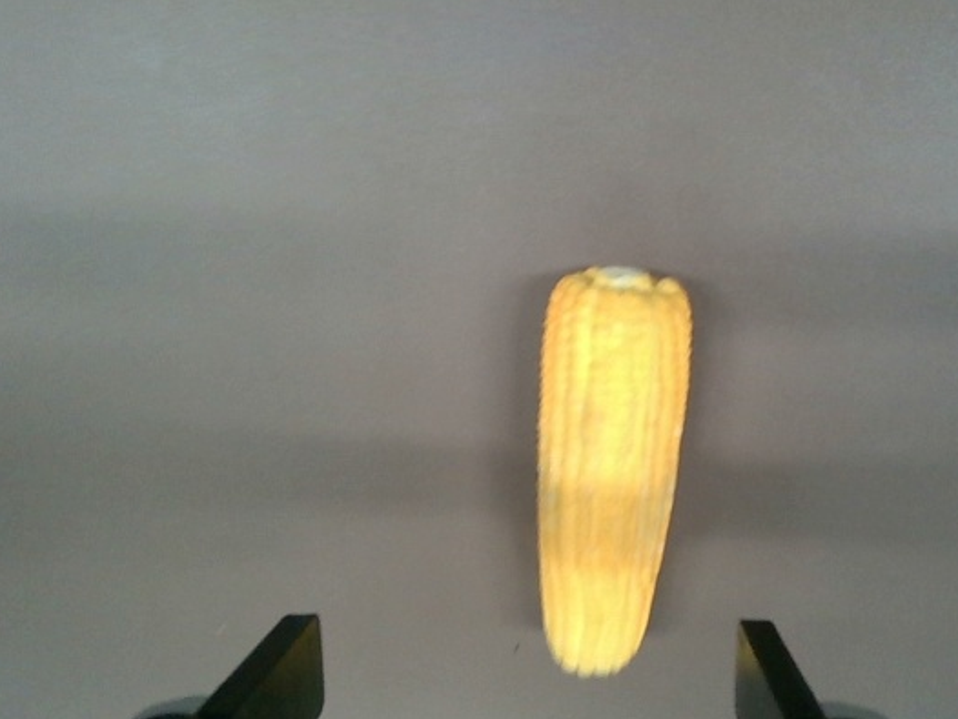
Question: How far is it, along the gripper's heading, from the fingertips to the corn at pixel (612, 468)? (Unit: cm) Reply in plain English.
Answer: Moving straight along its axis, the tool tip reaches the level of the corn at pixel (612, 468) after 7.3 cm.

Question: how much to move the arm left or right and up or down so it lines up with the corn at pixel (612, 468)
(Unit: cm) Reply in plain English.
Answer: For the TCP to aim directly at the corn at pixel (612, 468), the required in-plane correction is 2.2 cm right and 2.2 cm up.

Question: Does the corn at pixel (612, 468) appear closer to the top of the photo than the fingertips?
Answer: Yes.

